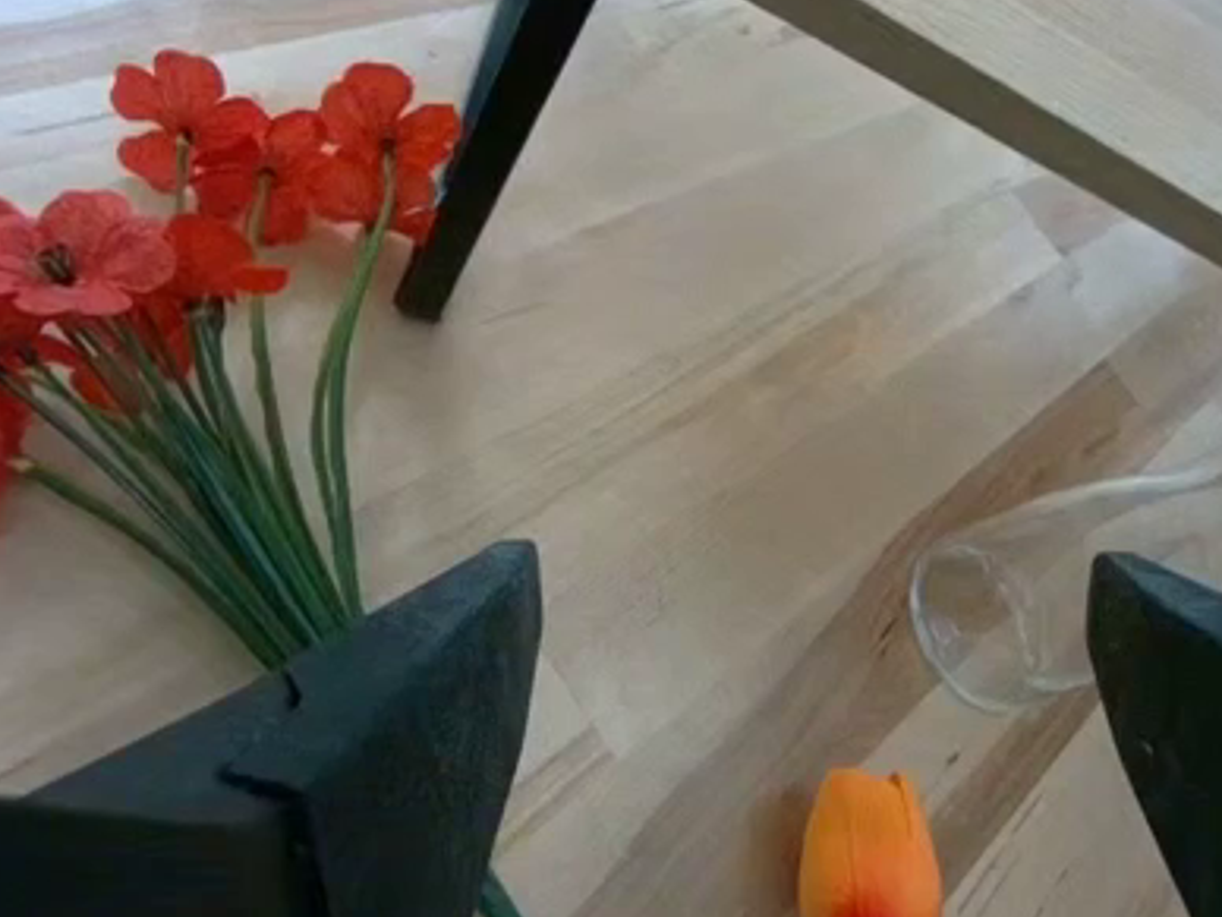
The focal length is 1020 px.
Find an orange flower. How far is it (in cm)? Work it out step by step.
Position in the image: (870, 865)
Opposite edges: (798, 876), (940, 876)
Apparent span = 940 - 798 = 142 px
True span ≈ 3.5 cm
Distance from the camera = focal length · true span / apparent span = 1020 · 3.5 / 142 = 25.1 cm
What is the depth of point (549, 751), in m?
0.253
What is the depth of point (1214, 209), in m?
0.217
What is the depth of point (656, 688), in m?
0.273
